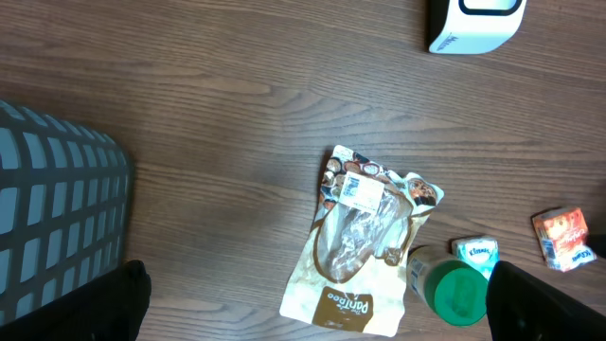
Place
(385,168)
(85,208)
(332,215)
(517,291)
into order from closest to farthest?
(517,291), (85,208), (332,215), (385,168)

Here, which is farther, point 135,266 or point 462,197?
point 462,197

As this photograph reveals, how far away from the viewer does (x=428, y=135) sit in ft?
1.329

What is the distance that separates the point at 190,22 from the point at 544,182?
1.687 ft

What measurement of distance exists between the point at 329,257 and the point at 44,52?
424 millimetres

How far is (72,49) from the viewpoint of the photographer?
0.368 metres

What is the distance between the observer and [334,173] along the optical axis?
14.49 inches

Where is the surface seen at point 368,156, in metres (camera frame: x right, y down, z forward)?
(0.083, -0.019, 0.400)

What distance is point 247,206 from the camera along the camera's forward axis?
39.2 centimetres

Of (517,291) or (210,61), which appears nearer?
(517,291)

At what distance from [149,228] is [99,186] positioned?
0.123 m

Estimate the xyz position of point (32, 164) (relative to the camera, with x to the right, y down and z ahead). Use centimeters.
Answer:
(-16.7, -0.4, 18.7)

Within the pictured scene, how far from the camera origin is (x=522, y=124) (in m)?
0.414

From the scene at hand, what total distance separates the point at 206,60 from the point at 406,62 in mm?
255

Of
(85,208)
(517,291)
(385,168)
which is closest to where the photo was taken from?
(517,291)

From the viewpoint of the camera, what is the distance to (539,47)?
41.2 cm

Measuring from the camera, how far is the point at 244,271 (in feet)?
1.295

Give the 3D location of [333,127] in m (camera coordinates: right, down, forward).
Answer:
(0.037, -0.057, 0.395)

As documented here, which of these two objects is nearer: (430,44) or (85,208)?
(85,208)

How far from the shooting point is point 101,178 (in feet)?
0.915

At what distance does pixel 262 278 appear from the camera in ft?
1.302

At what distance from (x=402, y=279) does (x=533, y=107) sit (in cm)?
29.3

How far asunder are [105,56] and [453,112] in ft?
1.461
